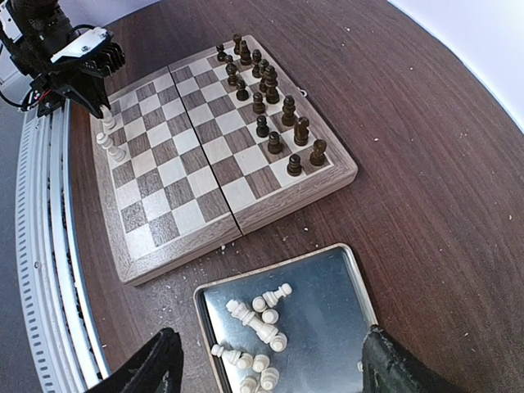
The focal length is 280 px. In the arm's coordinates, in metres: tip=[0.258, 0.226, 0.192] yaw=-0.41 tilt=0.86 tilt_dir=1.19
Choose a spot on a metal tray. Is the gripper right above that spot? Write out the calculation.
Metal tray: at (326, 318)
Where the gripper would land: (276, 328)
Error right in the image ~ 0.050 m
Error up in the image ~ 0.006 m
Image right, in the arm's axes = (cos(yaw), sin(yaw)) = (cos(-0.41), sin(-0.41)) = (0.917, -0.399)
Image up, in the arm's axes = (-sin(yaw), cos(yaw)) = (0.399, 0.917)
Move = error right * image right + error up * image up = 0.050 * (0.917, -0.399) + 0.006 * (0.399, 0.917) = (0.048, -0.014) m
New position = tip + move = (0.258, 0.226) + (0.048, -0.014) = (0.306, 0.212) m
Length of the move = sqrt(0.048**2 + (-0.014)**2) = 0.050 m
Lined up (within 0.02 m)? 0.050 >= 0.02, so no
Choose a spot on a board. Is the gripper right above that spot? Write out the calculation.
Board: at (197, 183)
Where the gripper would land: (276, 328)
Error right in the image ~ -0.082 m
Error up in the image ~ 0.149 m
Image right, in the arm's axes = (cos(yaw), sin(yaw)) = (cos(-0.41), sin(-0.41)) = (0.917, -0.399)
Image up, in the arm's axes = (-sin(yaw), cos(yaw)) = (0.399, 0.917)
Move = error right * image right + error up * image up = -0.082 * (0.917, -0.399) + 0.149 * (0.399, 0.917) = (-0.016, 0.169) m
New position = tip + move = (0.258, 0.226) + (-0.016, 0.169) = (0.242, 0.395) m
Length of the move = sqrt((-0.016)**2 + 0.169**2) = 0.170 m
Lined up (within 0.02 m)? 0.170 >= 0.02, so no
